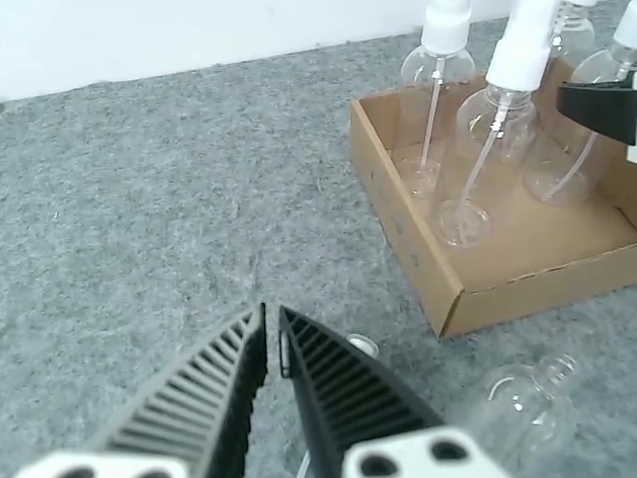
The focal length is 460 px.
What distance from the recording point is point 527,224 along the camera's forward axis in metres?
0.268

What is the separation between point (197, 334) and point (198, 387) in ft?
0.502

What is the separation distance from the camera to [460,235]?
0.865 ft

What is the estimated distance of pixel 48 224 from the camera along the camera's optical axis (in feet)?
0.929

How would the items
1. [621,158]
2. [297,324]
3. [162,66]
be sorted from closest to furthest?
[297,324], [621,158], [162,66]

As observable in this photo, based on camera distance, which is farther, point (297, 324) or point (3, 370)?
point (3, 370)

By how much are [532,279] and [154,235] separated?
20.7cm

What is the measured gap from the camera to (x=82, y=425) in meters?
0.217

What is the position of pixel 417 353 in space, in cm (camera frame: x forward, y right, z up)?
(22.6, 4.9, -5.7)

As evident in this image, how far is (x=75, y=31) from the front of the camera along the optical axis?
364 millimetres

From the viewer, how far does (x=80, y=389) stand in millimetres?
227

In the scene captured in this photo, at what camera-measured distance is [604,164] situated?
0.261 meters

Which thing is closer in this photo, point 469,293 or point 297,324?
point 297,324

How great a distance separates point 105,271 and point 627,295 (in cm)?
28.1

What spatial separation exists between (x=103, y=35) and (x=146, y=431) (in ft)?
1.243

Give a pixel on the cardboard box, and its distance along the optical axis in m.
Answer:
(414, 247), 0.229 m

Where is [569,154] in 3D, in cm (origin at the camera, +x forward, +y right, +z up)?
(26.6, 14.5, 4.9)

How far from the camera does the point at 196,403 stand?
8.7cm
